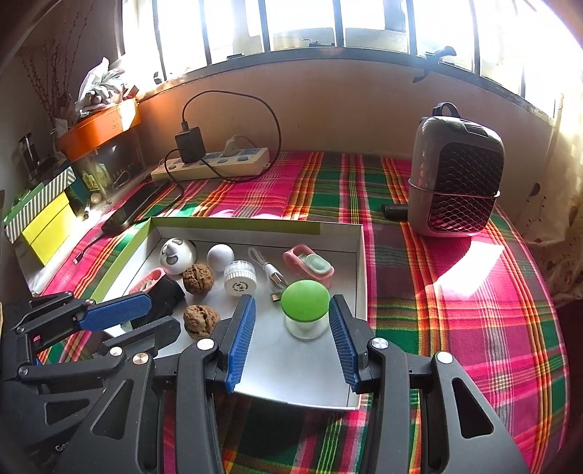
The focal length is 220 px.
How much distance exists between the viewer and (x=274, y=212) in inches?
10.99

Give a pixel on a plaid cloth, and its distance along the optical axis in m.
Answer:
(456, 310), 0.152 m

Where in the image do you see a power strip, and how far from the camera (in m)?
[215,164], 0.368 m

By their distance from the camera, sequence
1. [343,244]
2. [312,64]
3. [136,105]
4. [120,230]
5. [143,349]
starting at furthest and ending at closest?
[136,105], [312,64], [120,230], [343,244], [143,349]

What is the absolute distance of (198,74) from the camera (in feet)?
1.186

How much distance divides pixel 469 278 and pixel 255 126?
45.9 centimetres

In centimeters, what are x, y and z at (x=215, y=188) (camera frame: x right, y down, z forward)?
(-12.3, -9.2, 34.7)

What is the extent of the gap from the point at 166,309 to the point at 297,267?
11.8cm

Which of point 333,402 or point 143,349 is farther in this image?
point 333,402

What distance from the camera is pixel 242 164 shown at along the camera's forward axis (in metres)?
0.355

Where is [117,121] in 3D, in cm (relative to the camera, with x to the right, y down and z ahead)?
(-40.6, -28.9, 35.0)

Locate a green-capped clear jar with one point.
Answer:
(305,308)

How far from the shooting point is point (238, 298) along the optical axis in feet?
0.613

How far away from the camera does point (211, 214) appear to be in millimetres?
283

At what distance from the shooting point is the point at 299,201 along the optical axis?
294mm

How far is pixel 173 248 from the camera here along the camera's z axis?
0.203 metres

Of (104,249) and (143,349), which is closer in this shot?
(143,349)

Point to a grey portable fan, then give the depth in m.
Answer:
[456, 171], 0.158 m

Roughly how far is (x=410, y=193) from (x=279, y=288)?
16.8cm

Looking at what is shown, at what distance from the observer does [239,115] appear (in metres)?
0.417

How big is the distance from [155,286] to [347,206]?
23.4 cm
